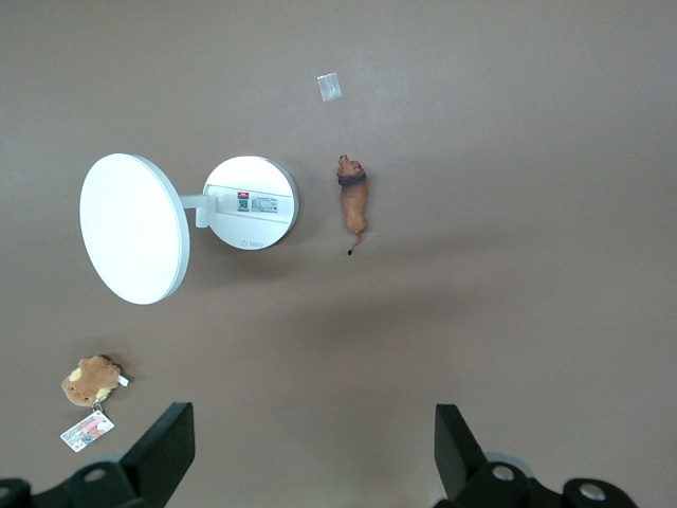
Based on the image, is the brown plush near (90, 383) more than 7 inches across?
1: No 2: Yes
1

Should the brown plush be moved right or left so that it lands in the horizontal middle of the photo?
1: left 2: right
2

